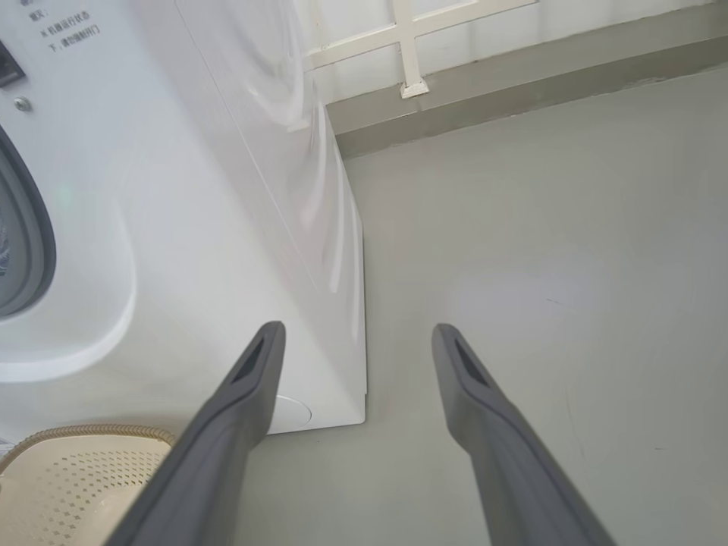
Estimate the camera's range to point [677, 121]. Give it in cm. 72.6 centimeters
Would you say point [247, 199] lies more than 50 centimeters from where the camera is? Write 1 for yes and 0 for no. 0
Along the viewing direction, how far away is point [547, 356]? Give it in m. 0.466 meters
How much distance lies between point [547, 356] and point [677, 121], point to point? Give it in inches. 23.8 inches
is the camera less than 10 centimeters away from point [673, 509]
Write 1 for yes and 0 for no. 0
